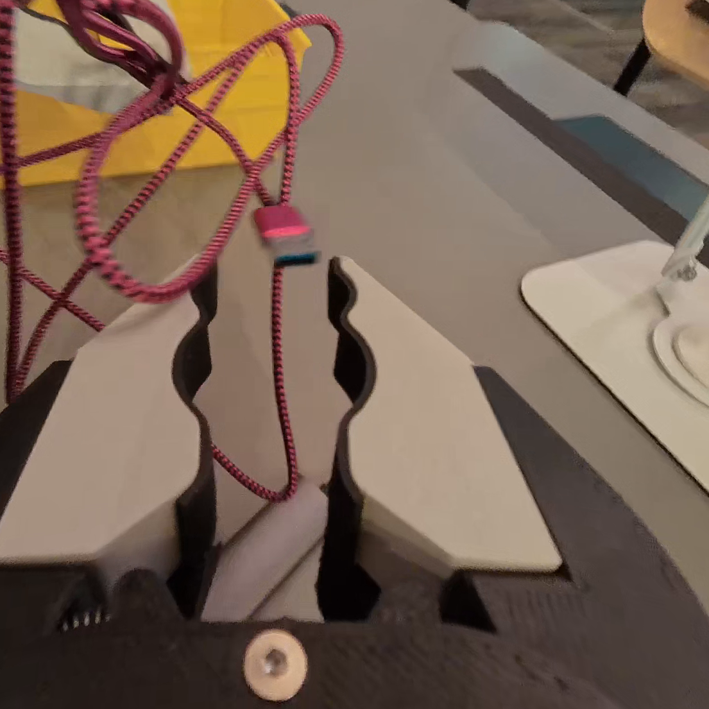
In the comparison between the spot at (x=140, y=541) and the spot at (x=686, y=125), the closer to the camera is the spot at (x=140, y=541).
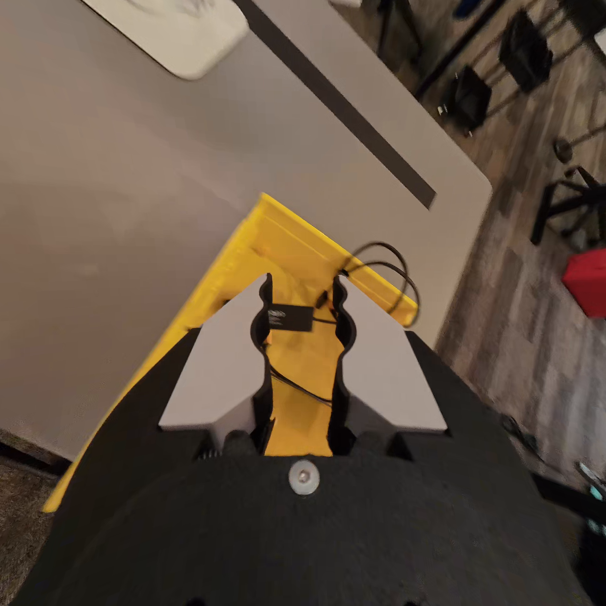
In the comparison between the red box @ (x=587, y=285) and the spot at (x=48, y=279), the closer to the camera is the spot at (x=48, y=279).
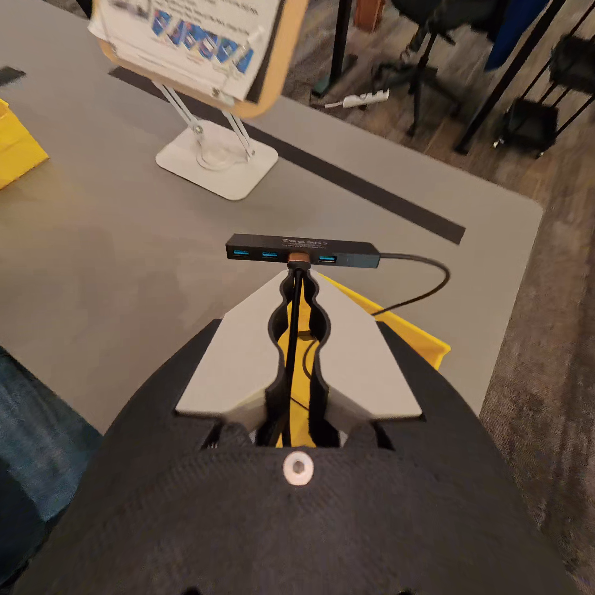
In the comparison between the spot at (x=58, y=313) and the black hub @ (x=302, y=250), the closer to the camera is the black hub @ (x=302, y=250).
